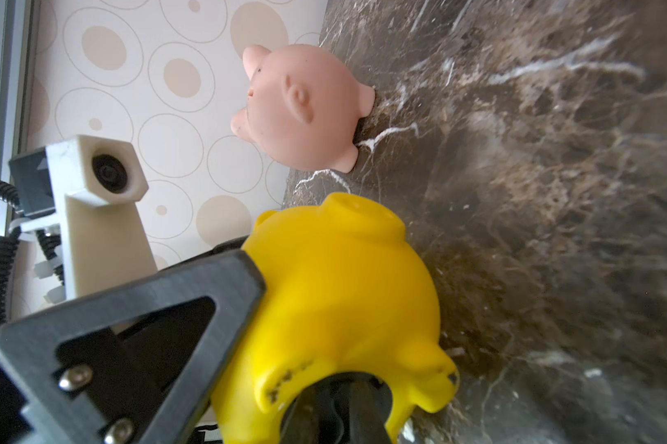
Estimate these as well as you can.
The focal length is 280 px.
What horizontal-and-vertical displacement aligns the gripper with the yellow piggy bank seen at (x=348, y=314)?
0.4 centimeters right, 2.8 centimeters up
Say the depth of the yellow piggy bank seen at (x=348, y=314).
8.8 centimeters
